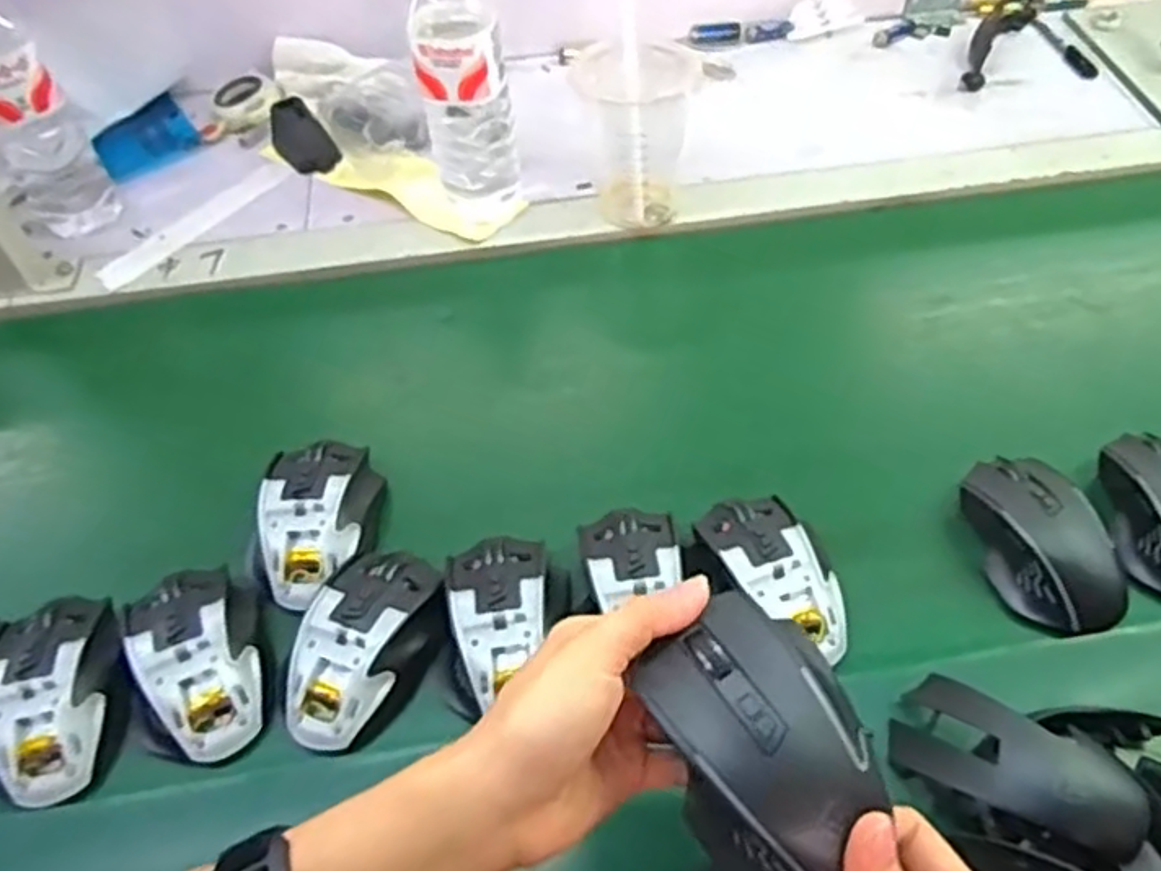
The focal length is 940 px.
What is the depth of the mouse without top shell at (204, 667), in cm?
52.6
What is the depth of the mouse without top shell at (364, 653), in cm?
52.7
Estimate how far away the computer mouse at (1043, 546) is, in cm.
55.8
